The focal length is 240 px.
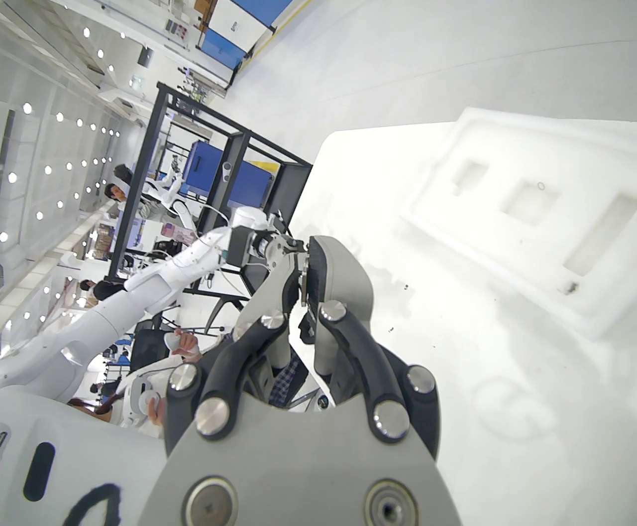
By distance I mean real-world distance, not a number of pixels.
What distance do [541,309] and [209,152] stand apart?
225.9 centimetres

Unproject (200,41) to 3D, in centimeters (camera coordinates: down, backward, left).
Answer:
(-445.3, -467.5, 231.4)

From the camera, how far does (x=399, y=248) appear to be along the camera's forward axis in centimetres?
45.8

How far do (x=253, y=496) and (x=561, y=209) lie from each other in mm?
392

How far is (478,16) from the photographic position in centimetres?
107.7

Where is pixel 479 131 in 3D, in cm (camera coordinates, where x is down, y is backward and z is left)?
(-18.9, -35.1, -26.4)

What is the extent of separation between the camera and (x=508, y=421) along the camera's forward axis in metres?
0.27

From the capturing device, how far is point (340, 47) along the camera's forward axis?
84.09 inches

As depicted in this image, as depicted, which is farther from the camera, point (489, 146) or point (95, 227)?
point (95, 227)

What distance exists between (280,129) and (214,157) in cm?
115.7

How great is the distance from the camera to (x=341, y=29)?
2.19 meters

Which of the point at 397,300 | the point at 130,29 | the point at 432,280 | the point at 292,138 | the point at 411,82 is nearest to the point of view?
the point at 432,280

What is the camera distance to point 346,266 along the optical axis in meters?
0.10

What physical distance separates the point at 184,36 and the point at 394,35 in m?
5.30

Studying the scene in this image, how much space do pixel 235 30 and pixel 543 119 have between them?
5896mm

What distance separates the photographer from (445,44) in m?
1.22

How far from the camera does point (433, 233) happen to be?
1.213 feet

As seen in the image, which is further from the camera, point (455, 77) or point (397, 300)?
point (455, 77)

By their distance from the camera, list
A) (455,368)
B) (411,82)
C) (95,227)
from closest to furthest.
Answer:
(455,368)
(411,82)
(95,227)

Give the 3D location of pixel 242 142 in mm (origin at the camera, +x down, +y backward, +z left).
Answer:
(-469, -992, 290)

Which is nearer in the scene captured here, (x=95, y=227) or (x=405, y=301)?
(x=405, y=301)

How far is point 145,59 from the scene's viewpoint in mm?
4941

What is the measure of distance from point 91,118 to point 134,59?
1637 mm
